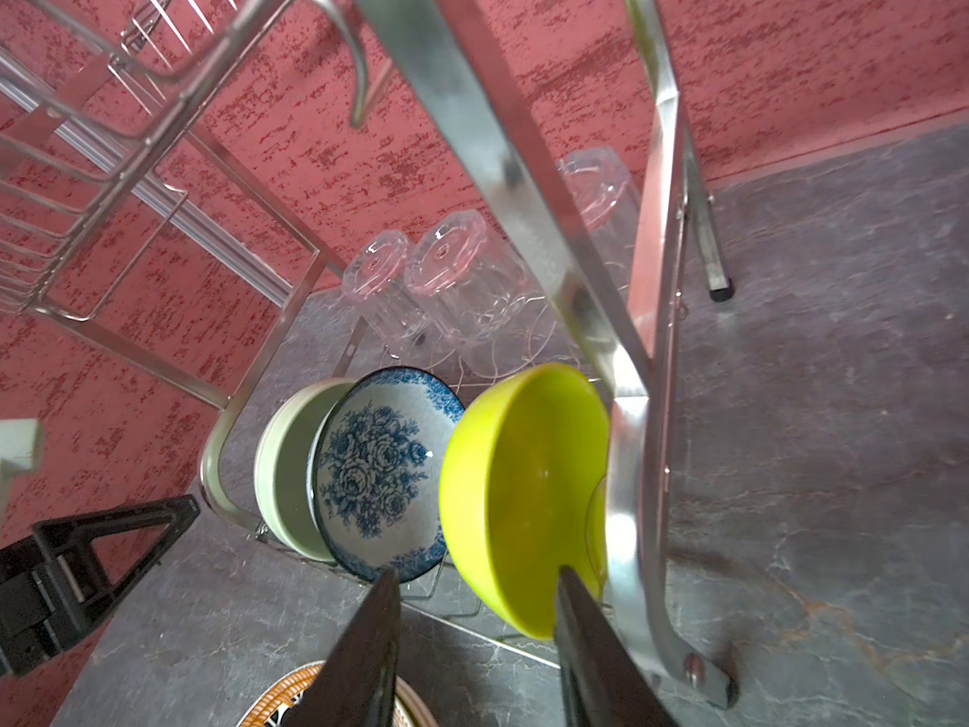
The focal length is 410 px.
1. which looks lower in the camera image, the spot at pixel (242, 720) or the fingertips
the spot at pixel (242, 720)
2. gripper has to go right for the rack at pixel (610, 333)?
yep
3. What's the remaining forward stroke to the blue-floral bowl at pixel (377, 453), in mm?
162 millimeters
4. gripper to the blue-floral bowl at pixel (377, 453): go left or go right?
left
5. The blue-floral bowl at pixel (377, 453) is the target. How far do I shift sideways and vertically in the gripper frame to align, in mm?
left 60 millimeters, down 92 millimeters
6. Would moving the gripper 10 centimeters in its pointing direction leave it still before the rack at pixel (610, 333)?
nope
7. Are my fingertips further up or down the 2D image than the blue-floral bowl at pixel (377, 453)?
down
